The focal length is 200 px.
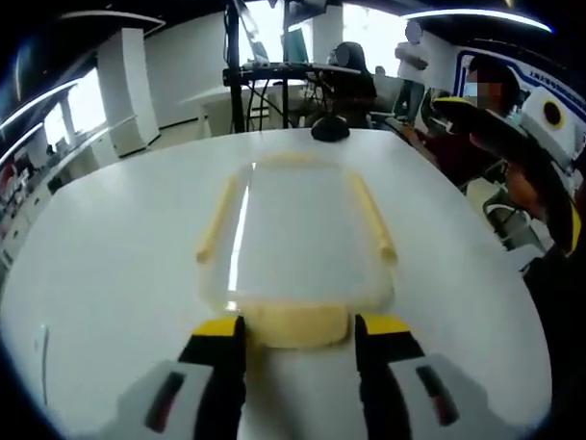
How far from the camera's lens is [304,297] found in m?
0.131

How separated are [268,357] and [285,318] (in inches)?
1.14

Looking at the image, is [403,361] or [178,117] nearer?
[403,361]

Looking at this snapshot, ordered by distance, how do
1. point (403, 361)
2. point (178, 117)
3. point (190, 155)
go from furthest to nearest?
point (178, 117), point (190, 155), point (403, 361)

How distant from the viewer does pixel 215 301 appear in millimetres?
130

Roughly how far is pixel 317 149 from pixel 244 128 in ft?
1.390

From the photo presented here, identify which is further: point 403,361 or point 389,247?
point 389,247

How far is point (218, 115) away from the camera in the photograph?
193.6cm

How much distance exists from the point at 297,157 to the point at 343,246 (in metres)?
0.173

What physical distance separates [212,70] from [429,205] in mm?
4840

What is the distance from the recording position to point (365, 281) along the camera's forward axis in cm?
13.8

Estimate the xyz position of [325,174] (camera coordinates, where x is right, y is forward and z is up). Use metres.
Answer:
(0.041, 0.250, 0.057)

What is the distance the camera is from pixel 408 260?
0.150m

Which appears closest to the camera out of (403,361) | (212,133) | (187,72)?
(403,361)

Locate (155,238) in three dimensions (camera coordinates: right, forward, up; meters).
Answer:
(-0.145, 0.177, -0.019)

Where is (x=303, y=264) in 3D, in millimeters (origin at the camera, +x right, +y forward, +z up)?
(8, 152, -34)

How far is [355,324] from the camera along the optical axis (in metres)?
0.109

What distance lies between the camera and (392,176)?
0.819 ft

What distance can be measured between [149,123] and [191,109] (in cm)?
109.7

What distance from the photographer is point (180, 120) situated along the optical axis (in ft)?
12.489

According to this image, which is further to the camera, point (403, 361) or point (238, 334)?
point (238, 334)

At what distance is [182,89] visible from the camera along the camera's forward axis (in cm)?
332.3
